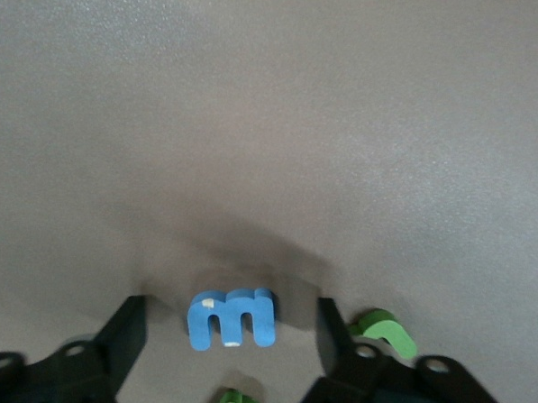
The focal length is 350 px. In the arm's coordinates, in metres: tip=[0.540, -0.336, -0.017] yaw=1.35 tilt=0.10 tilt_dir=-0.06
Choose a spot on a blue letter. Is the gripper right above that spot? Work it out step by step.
Blue letter: at (228, 307)
Going straight down, the gripper lands at: (230, 322)
Offset right in the picture ≈ 0.000 m
Offset up in the picture ≈ 0.016 m
Picture right, in the arm's axes = (cos(yaw), sin(yaw)) = (cos(1.35), sin(1.35)) = (0.219, 0.976)
Picture up, in the arm's axes = (-sin(yaw), cos(yaw)) = (-0.976, 0.219)
Move = offset right × picture right + offset up × picture up = 0.000 × (0.219, 0.976) + 0.016 × (-0.976, 0.219) = (-0.016, 0.004) m
Goal = tip + move = (0.540, -0.336) + (-0.016, 0.004) = (0.524, -0.332) m
Length of the move = √((-0.016)² + 0.004²) = 0.016 m
Lined up (within 0.02 m)? 0.016 < 0.02, so yes
